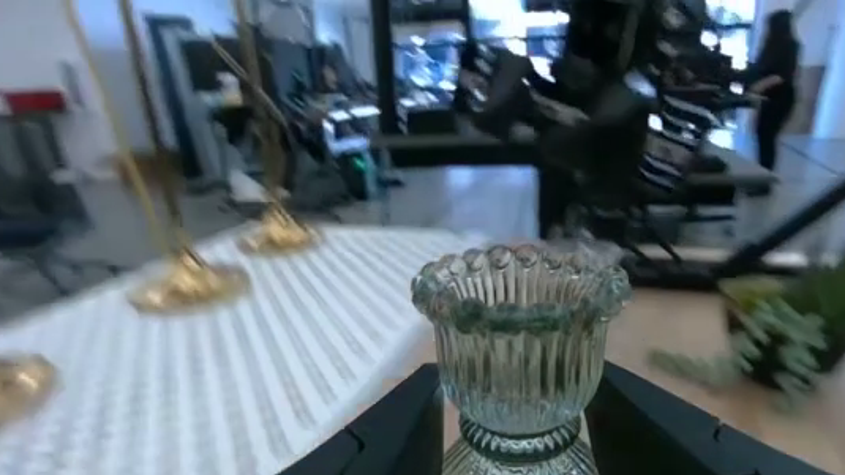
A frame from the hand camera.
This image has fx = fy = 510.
how far do the fingers have to go forward to get to the vase at pixel [537, 286]
Tell me briefly.
Answer:
6 millimetres more.
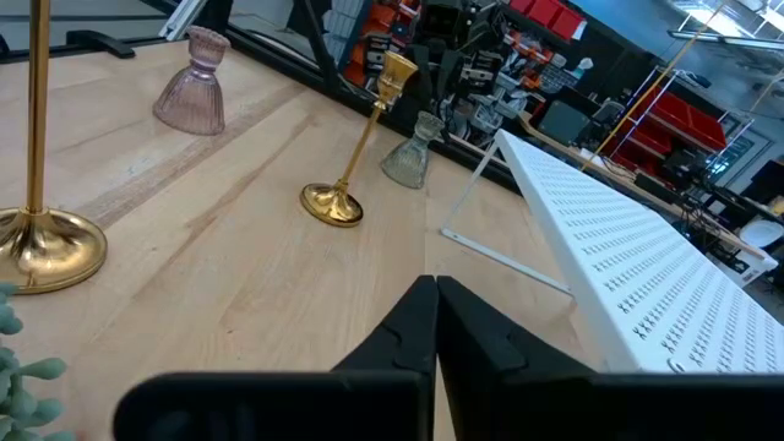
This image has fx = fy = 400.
how far do the fingers have to go forward to get to the gold stem at pixel [33, 190]
Tell me briefly.
Answer:
112 millimetres more.
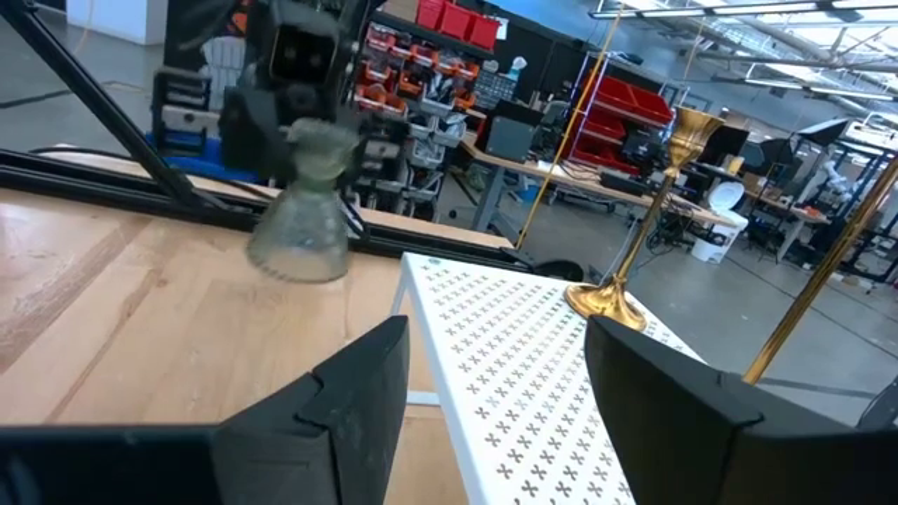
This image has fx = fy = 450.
how far do the fingers have to go forward to get to the gold stem at pixel [856, 225]
Tell me briefly.
Answer:
102 millimetres more.
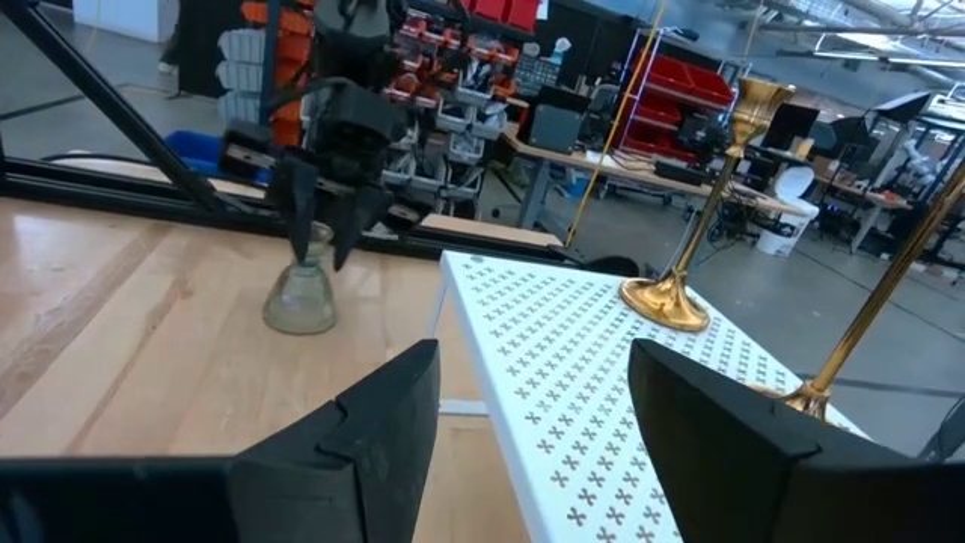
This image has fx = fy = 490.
how far do the fingers have to go forward to get to the gold stem at pixel [899, 264]
Tell me briefly.
Answer:
104 millimetres more.
